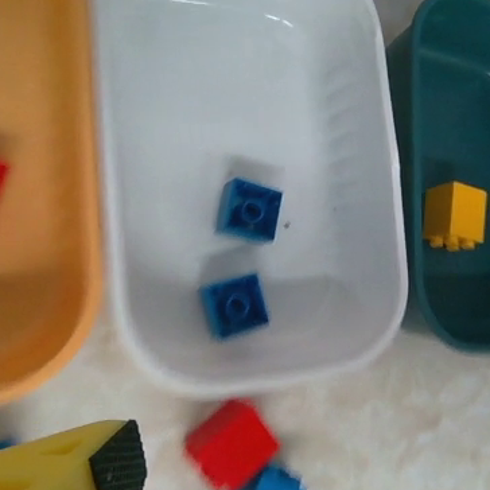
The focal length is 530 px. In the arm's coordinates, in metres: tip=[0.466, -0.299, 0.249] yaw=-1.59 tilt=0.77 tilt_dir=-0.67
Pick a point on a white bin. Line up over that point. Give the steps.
White bin: pixel (234, 77)
Where the gripper would land: (110, 364)
Gap right in the image ≈ 0.064 m
Gap up in the image ≈ 0.179 m
Image right, in the arm's axes = (cos(yaw), sin(yaw)) = (cos(-1.59), sin(-1.59)) = (-0.019, -1.000)
Image up, in the arm's axes = (-sin(yaw), cos(yaw)) = (1.000, -0.019)
Move = gap right · image right + gap up · image up = 0.064 · (-0.019, -1.000) + 0.179 · (1.000, -0.019) = (0.178, -0.067) m
Target = tip + move = (0.466, -0.299) + (0.178, -0.067) = (0.644, -0.366) m
Length of the move = √(0.178² + (-0.067)²) = 0.190 m
Lined up before the move (within 0.02 m)? 0.190 ≥ 0.02, so no
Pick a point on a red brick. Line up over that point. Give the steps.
Red brick: pixel (230, 444)
Where the gripper would land: (110, 364)
Gap right in the image ≈ 0.060 m
Gap up in the image ≈ -0.042 m
Image right, in the arm's axes = (cos(yaw), sin(yaw)) = (cos(-1.59), sin(-1.59)) = (-0.019, -1.000)
Image up, in the arm's axes = (-sin(yaw), cos(yaw)) = (1.000, -0.019)
Move = gap right · image right + gap up · image up = 0.060 · (-0.019, -1.000) + (-0.042) · (1.000, -0.019) = (-0.043, -0.059) m
Target = tip + move = (0.466, -0.299) + (-0.043, -0.059) = (0.423, -0.358) m
Length of the move = √((-0.043)² + (-0.059)²) = 0.073 m
Lined up before the move (within 0.02 m)? 0.073 ≥ 0.02, so no
